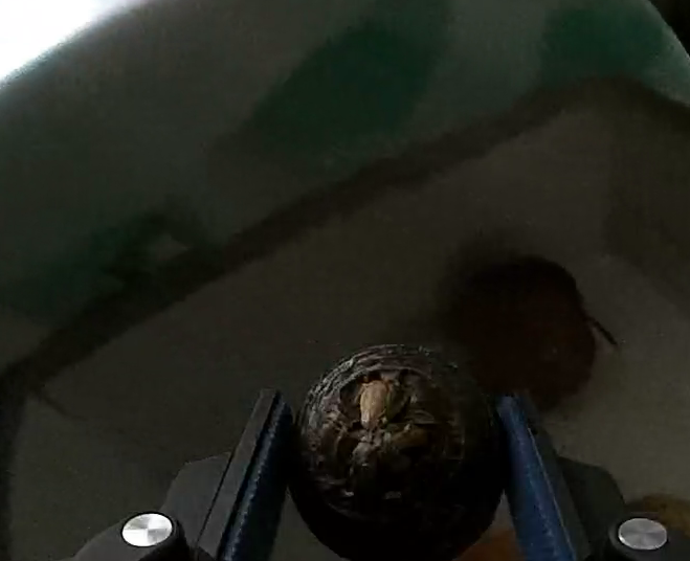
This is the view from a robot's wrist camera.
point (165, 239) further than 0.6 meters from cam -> No.
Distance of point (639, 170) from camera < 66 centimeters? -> Yes.
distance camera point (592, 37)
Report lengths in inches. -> Approx. 8.9 inches.
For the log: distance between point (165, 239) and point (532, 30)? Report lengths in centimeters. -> Approx. 15.7 centimeters.
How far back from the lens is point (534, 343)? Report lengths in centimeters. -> Approx. 26.2 centimeters.
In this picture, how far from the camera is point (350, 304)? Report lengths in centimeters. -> Approx. 30.0 centimeters.
